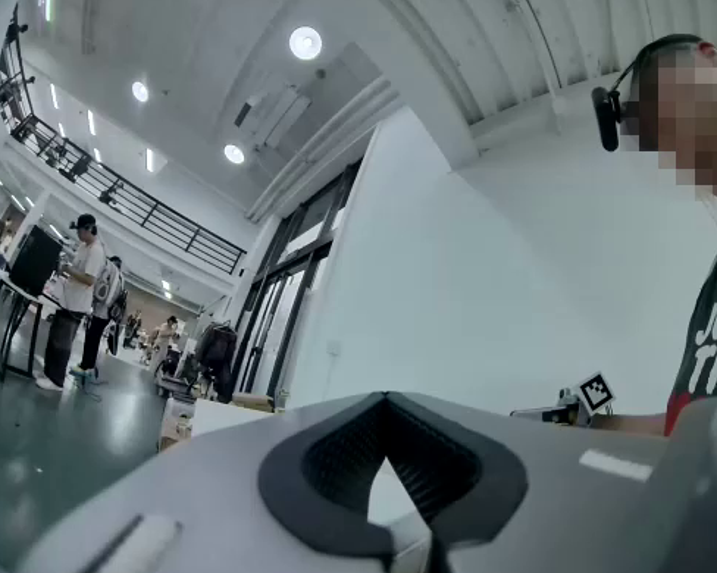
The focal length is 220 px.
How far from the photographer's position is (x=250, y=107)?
10.617ft

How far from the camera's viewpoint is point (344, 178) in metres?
3.714

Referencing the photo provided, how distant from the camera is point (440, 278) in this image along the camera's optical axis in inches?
40.40

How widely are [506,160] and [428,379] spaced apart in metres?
1.254

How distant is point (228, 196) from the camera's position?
239.38 inches

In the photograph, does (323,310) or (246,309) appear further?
(246,309)

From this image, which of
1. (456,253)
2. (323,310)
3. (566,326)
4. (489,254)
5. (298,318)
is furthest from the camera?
(298,318)

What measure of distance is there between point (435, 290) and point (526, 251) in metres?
0.447

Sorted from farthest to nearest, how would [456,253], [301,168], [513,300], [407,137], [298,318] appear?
[301,168] > [298,318] > [407,137] > [456,253] > [513,300]

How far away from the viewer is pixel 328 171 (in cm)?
416.5

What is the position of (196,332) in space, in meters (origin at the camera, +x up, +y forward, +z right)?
(-1.144, 4.996, -4.104)

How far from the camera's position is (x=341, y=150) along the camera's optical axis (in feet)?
12.179

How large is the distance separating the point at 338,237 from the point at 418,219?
2.861ft

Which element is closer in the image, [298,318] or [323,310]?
[323,310]

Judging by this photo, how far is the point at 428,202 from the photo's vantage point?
4.357 feet

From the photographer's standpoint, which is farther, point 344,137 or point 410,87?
point 344,137

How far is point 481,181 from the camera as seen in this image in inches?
42.15

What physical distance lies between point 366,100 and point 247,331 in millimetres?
4413

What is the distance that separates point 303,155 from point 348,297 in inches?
156.78

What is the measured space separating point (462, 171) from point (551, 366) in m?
1.219

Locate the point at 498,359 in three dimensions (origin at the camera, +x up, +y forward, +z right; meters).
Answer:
(-0.266, 0.676, 0.498)

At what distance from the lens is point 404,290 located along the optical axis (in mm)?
1169

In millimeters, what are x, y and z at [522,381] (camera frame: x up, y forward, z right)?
(-323, 584, 538)
